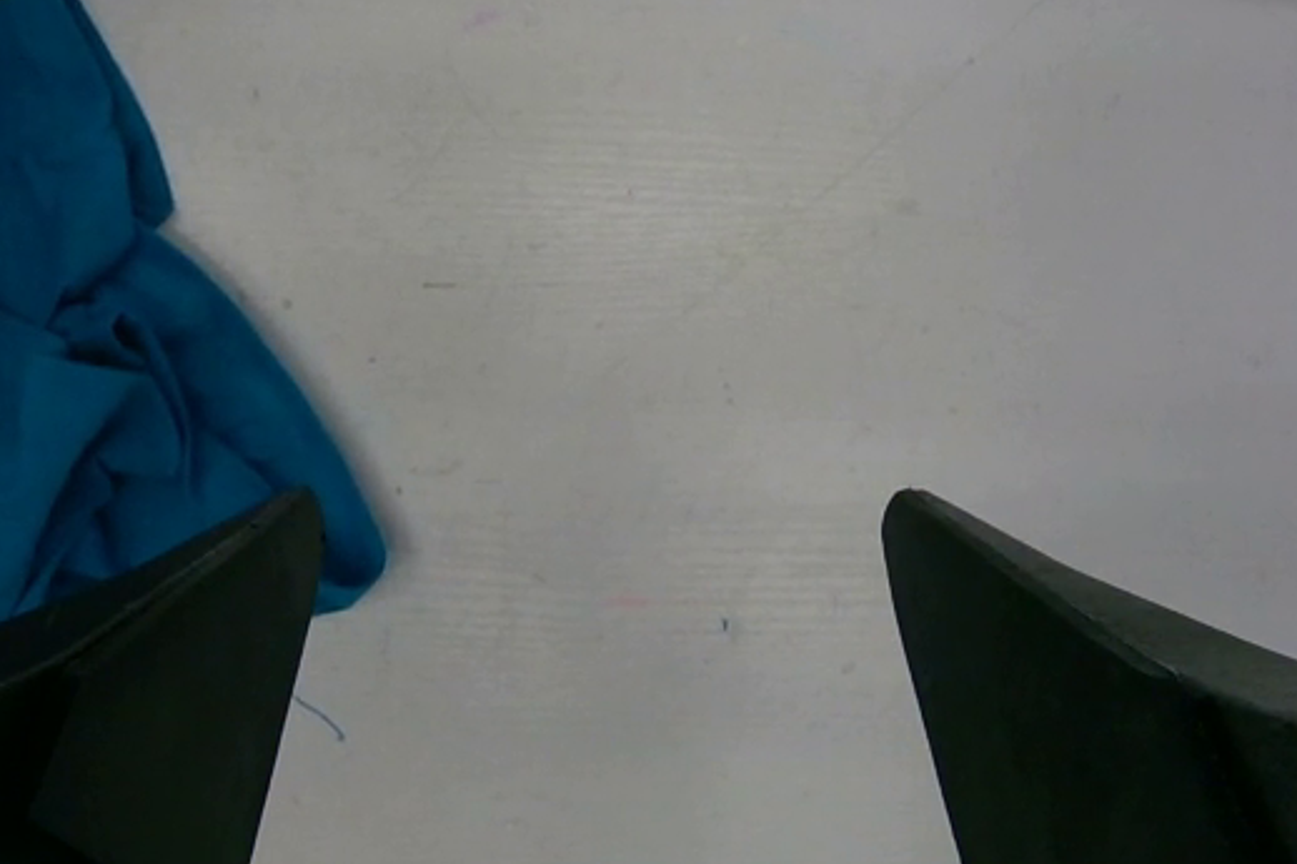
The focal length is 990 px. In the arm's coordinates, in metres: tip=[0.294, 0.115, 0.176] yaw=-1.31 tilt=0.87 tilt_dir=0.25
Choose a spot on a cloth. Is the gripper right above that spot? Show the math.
Cloth: pixel (31, 394)
Where the gripper would land: (602, 449)
Error right in the image ~ -0.156 m
Error up in the image ~ 0.018 m
Image right, in the arm's axes = (cos(yaw), sin(yaw)) = (cos(-1.31), sin(-1.31)) = (0.258, -0.966)
Image up, in the arm's axes = (-sin(yaw), cos(yaw)) = (0.966, 0.258)
Move = error right * image right + error up * image up = -0.156 * (0.258, -0.966) + 0.018 * (0.966, 0.258) = (-0.023, 0.155) m
Goal = tip + move = (0.294, 0.115) + (-0.023, 0.155) = (0.271, 0.270) m
Distance to move = sqrt((-0.023)**2 + 0.155**2) = 0.157 m
Lined up (within 0.02 m)? 0.157 >= 0.02, so no
